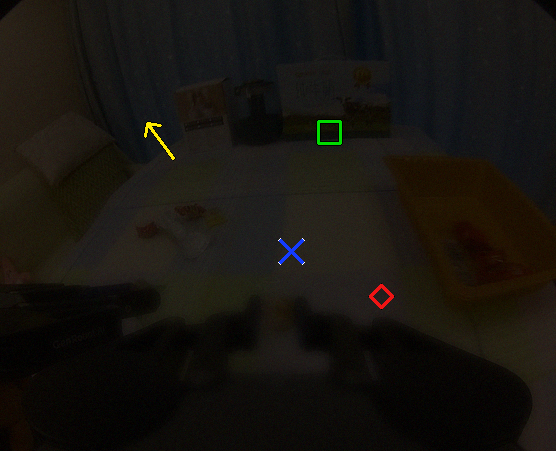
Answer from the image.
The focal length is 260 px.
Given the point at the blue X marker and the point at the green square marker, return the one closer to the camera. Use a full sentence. Of the point at the blue X marker and the point at the green square marker, the camera is closer to the point at the blue X marker.
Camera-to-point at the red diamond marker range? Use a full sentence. Seen from the camera, the point at the red diamond marker lies at a depth of 25.2 centimeters.
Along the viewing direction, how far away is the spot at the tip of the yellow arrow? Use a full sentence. The spot at the tip of the yellow arrow lies at roughly 113.3 centimeters from the camera.
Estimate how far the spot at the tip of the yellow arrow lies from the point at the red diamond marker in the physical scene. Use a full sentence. The vector from the point at the red diamond marker to the spot at the tip of the yellow arrow has a length of 134.9 centimeters.
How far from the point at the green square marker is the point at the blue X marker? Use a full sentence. The segment joining the point at the blue X marker and the point at the green square marker has a length of 40.6 centimeters.
